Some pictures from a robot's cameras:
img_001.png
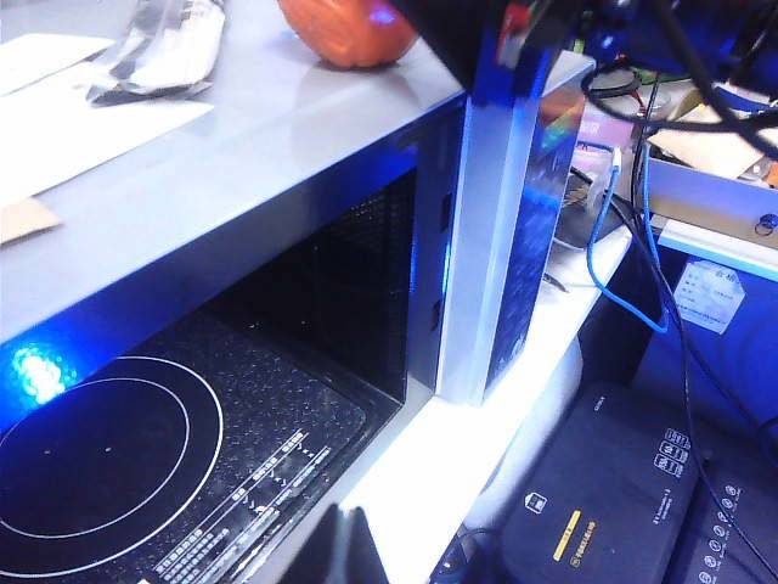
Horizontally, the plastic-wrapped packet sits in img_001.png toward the left.
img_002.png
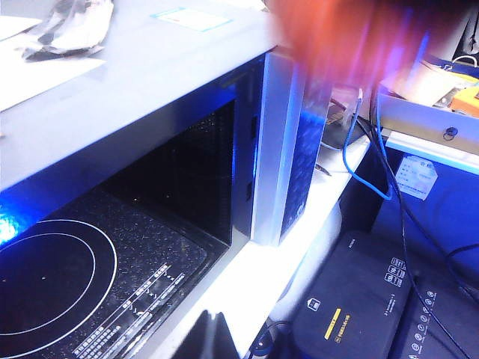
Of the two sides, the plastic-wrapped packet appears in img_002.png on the left.
